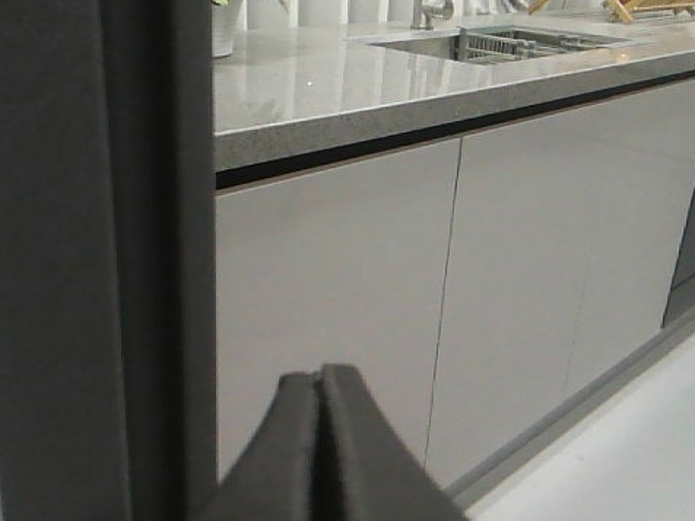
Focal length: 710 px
[request] Would you say the point at 678,89 is behind the point at 432,402, depth-wise, from the camera's view? Format: JSON
[reply] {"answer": true}
[request] how far is it the point at 678,89 to the point at 561,346
Use m. Format: JSON
[reply] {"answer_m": 0.56}
[request] Is the separation between the point at 121,197 and the camera under 0.25 m? Format: JSON
[reply] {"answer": true}
[request] Looking at this photo, what's the depth of the point at 662,221? Use m. Format: JSON
[reply] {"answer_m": 1.60}
